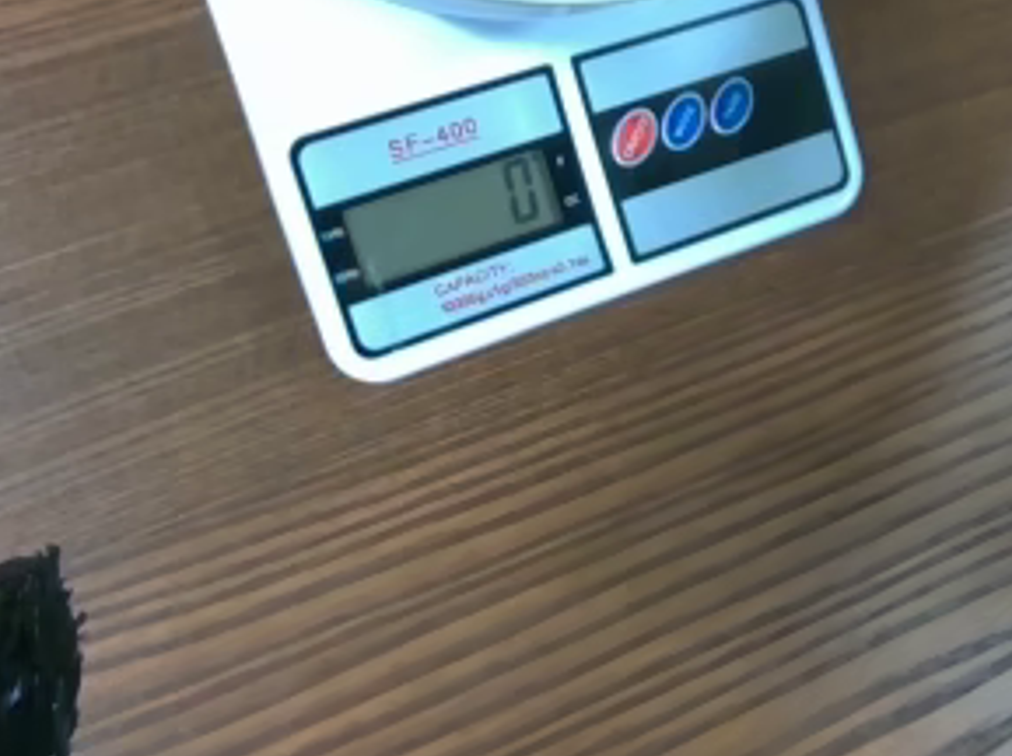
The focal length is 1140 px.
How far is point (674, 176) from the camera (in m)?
0.300
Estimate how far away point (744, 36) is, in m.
0.305
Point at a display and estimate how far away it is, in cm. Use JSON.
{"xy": [467, 211], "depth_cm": 28.2}
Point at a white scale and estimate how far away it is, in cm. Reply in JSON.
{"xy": [523, 166], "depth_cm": 28.6}
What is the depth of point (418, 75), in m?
0.278
